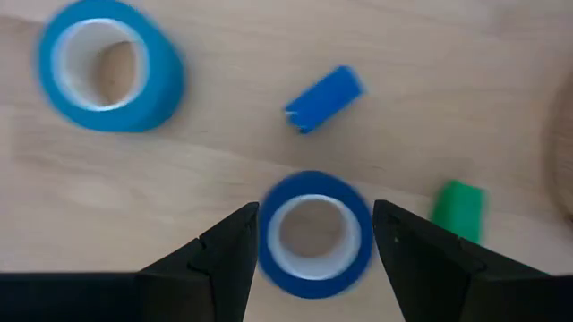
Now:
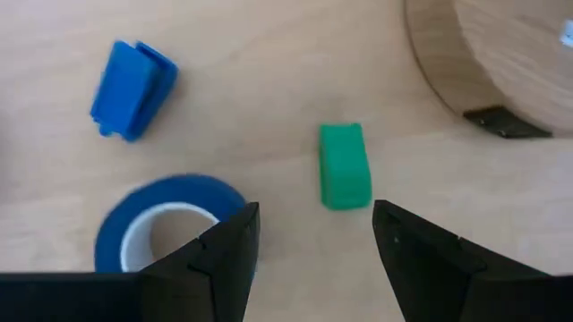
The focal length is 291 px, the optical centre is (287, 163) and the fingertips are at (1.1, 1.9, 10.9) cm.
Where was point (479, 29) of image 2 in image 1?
out of view
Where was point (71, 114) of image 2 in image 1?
[264, 99]
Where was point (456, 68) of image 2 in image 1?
out of view
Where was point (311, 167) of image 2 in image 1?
[426, 208]
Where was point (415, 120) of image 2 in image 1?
[528, 206]
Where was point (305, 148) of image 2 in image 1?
[427, 191]
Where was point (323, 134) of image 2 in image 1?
[452, 187]
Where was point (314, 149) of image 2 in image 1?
[434, 195]
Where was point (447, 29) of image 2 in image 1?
out of view
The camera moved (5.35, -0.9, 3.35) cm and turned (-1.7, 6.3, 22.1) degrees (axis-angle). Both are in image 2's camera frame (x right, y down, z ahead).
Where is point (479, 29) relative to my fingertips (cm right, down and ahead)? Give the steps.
Match in image 1: out of view, so can't triangulate
Depth ≈ 11.7 cm
Right of the camera = (x - centre x) * depth / focal length = (479 - 287) * 11.7 / 291 = 7.7 cm
Down from the camera = (y - centre y) * depth / focal length = (29 - 163) * 11.7 / 291 = -5.4 cm
From the fingertips = (right, down, depth) - fingertips = (7.7, -5.4, 11.7) - (1.1, 1.9, 10.9) = (6.6, -7.3, 0.8) cm
Is that point where the fingertips would close? no
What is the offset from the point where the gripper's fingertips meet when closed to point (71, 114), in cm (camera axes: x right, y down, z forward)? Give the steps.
Match in image 1: (264, 99)
Lens distortion: small
Corrected for the turn = (264, 99) rotated by (1.7, -6.3, -22.1) degrees = (207, 109)
Parallax in x = 207 - 71 = 136 px
Pixels from centre = 207 - 287 = -80 px
Depth = (focal length * move right - pixels from centre * move ahead) / parallax = (291 * 5.35 - (-80) * 3.35) / 136 = (1556.85 - (-268)) / 136 = 1824.85 / 136 = 13.4 cm
Right of the camera ≈ -10.1 cm
Down from the camera ≈ -2.3 cm
From the fingertips = (right, down, depth) - fingertips = (-10.1, -2.3, 13.4) - (1.1, 1.9, 10.9) = (-11.2, -4.2, 2.5) cm
Is that point where the fingertips would close? no
